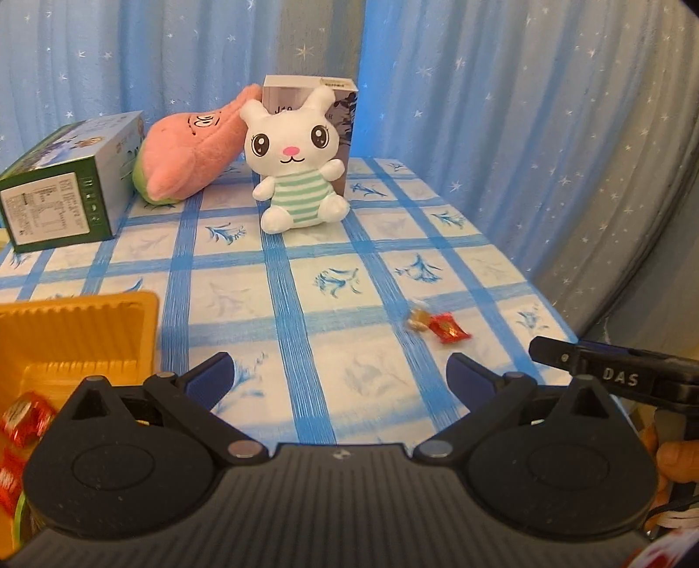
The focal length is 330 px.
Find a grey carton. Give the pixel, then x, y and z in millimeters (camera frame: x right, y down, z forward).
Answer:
(345, 114), at (7, -232, 427)

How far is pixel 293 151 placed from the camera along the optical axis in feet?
1.226

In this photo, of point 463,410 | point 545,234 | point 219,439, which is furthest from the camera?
point 545,234

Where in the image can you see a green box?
(66,184)

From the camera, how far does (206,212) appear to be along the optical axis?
0.449 metres

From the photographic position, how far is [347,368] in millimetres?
293

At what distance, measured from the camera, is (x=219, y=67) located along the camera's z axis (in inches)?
22.14

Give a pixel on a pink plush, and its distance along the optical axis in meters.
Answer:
(188, 153), 0.401 meters

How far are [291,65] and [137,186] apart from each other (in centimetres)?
35.0

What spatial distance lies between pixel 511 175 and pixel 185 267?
72.2 centimetres

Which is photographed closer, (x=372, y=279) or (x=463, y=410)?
(x=463, y=410)

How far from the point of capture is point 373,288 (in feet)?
1.226

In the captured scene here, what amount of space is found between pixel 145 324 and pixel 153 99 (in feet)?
2.051

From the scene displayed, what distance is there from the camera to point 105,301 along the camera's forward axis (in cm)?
22.7

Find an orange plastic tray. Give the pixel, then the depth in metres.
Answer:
(88, 328), 0.226 metres

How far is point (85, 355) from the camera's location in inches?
9.29

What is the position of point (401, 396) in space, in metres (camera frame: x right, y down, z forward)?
(0.055, 0.108, 0.278)

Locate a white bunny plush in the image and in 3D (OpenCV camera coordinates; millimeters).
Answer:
[297,162], at (-53, -140, 382)

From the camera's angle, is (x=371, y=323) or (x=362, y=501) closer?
(x=362, y=501)

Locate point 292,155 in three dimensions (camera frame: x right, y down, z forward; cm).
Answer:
(-5.9, -14.7, 37.7)

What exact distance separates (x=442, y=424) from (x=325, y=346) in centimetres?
13.3

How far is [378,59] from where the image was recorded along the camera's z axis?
1.892 ft
